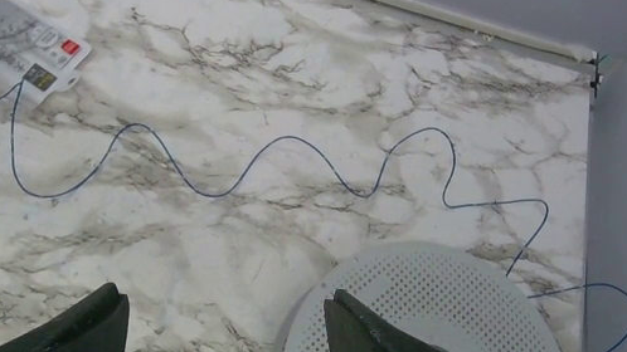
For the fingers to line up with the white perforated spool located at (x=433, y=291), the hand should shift 0.140 meters to the right.
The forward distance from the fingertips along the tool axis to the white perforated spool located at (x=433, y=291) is 0.113 meters.
